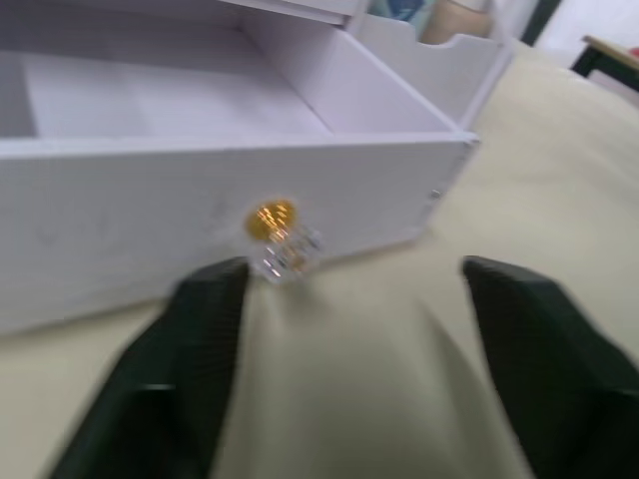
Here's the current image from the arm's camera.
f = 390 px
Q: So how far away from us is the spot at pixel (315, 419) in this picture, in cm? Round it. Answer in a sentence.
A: Seen from the camera, the spot at pixel (315, 419) lies at a depth of 10 centimetres.
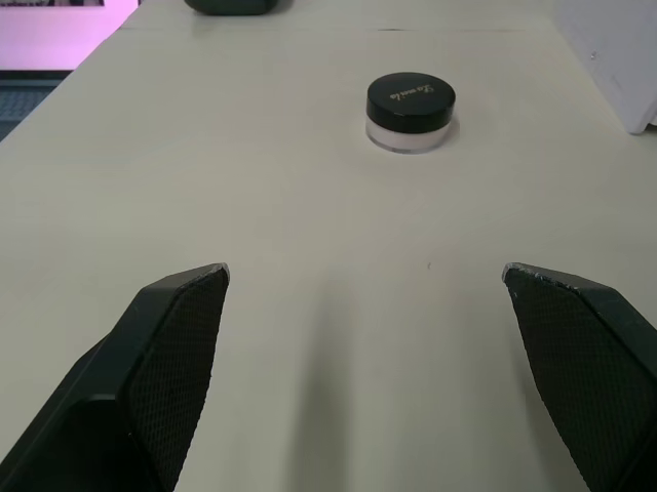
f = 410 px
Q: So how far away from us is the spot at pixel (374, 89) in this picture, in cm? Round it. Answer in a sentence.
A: Seen from the camera, the spot at pixel (374, 89) lies at a depth of 25 centimetres.
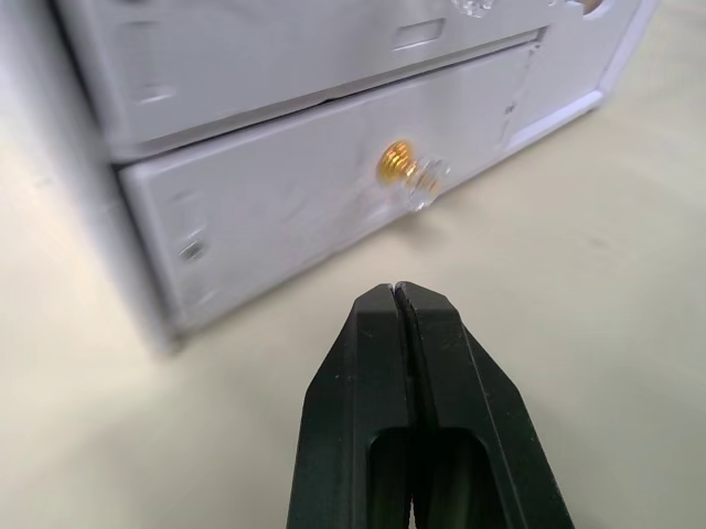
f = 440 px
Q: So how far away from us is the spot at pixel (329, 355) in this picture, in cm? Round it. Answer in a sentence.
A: Seen from the camera, the spot at pixel (329, 355) lies at a depth of 7 centimetres.
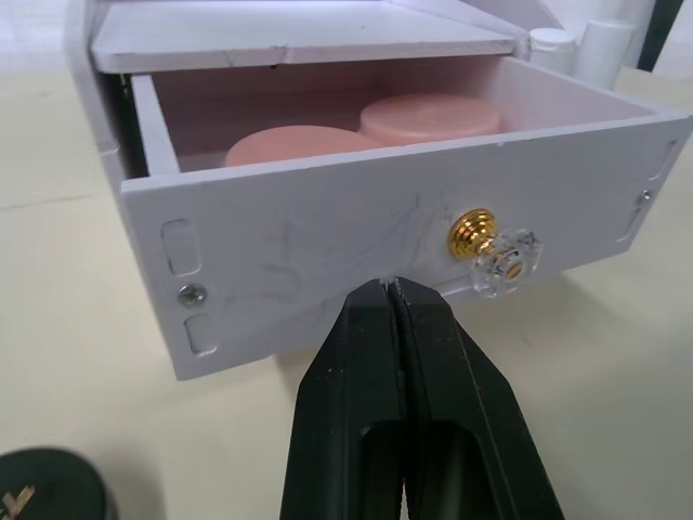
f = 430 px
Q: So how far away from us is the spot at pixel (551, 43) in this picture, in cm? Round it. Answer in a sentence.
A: Seen from the camera, the spot at pixel (551, 43) lies at a depth of 20 centimetres.
